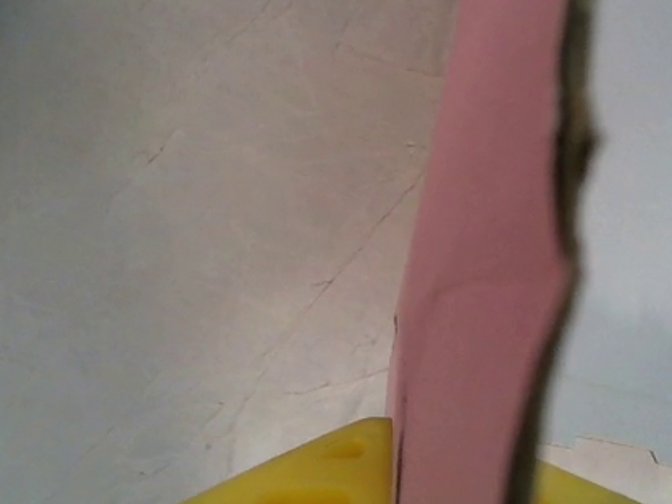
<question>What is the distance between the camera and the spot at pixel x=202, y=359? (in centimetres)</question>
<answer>24.6 centimetres</answer>
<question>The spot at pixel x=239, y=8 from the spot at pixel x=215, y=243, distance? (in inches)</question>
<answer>3.5 inches</answer>
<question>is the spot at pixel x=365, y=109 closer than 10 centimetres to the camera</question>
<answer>nope</answer>
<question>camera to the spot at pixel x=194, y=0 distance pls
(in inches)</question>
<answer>9.3 inches</answer>
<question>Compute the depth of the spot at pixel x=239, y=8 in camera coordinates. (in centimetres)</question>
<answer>23.9 centimetres</answer>
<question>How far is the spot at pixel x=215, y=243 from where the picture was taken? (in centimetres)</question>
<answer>24.3 centimetres</answer>
